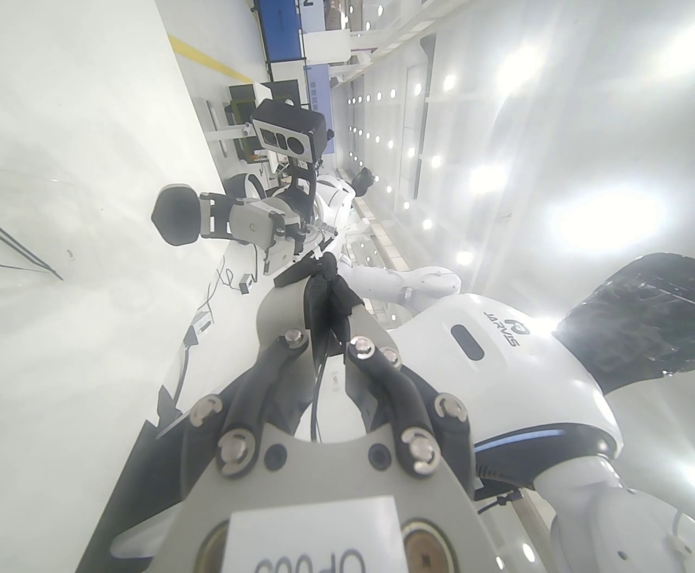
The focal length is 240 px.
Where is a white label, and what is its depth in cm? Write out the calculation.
Pixel: (355, 536)
Opposite edges: (228, 534), (400, 534)
Apparent size = 400 - 228 = 172 px
Actual size ≈ 3.4 cm
Distance from the camera = focal length × actual size / apparent size = 240 × 3.4 / 172 = 4.7 cm
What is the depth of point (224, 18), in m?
2.99
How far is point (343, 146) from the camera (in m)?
6.36
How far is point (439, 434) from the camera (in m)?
0.07
